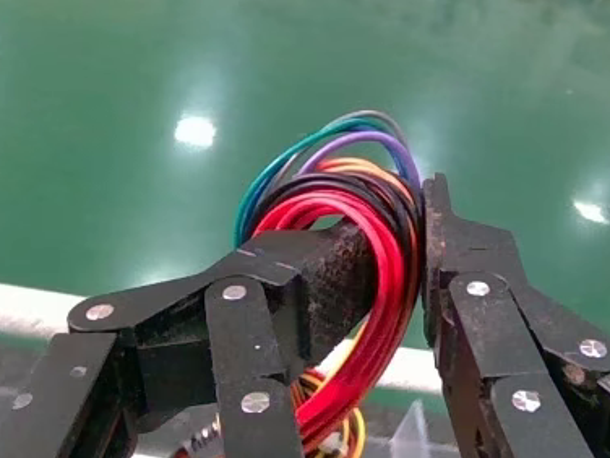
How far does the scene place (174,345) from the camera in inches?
4.45

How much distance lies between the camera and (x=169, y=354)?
0.114m

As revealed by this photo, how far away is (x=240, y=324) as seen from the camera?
108 millimetres

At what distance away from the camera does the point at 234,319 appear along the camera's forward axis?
109 millimetres

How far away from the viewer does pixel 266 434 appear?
8.6cm

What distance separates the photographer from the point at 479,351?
98 millimetres

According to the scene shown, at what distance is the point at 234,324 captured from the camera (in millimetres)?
108

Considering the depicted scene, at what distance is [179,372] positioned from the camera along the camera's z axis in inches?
4.56

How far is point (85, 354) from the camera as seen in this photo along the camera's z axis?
10.3 centimetres
